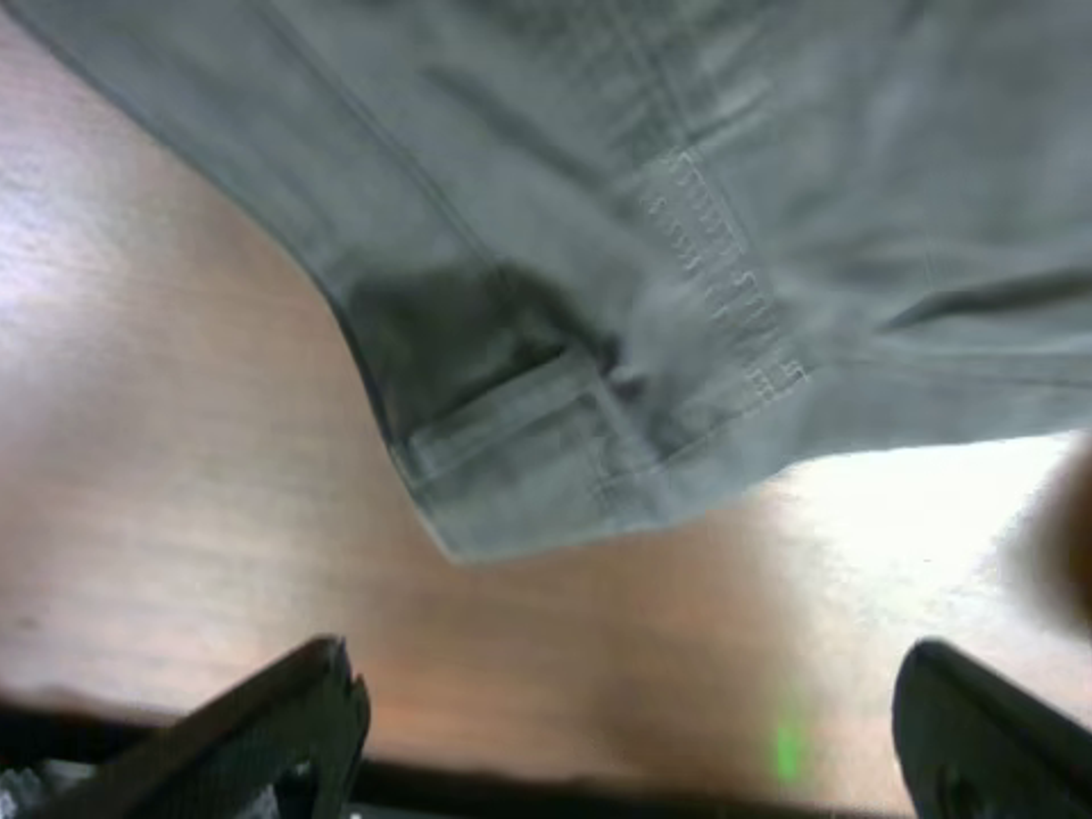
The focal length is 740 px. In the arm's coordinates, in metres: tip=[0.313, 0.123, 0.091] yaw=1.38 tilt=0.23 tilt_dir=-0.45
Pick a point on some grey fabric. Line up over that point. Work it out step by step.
Grey fabric: pixel (715, 240)
Spot straight below the gripper: (652, 309)
Error right in the image ≈ 0.013 m
Error up in the image ≈ 0.017 m
Image right, in the arm's axes = (cos(yaw), sin(yaw)) = (cos(1.38), sin(1.38)) = (0.190, 0.982)
Image up, in the arm's axes = (-sin(yaw), cos(yaw)) = (-0.982, 0.190)
Move = error right * image right + error up * image up = 0.013 * (0.190, 0.982) + 0.017 * (-0.982, 0.190) = (-0.014, 0.016) m
Goal = tip + move = (0.313, 0.123) + (-0.014, 0.016) = (0.299, 0.139) m
Distance to move = sqrt((-0.014)^2 + 0.016^2) = 0.021 m
Lined up to begin with (within 0.02 m)? 0.021 >= 0.02, so no
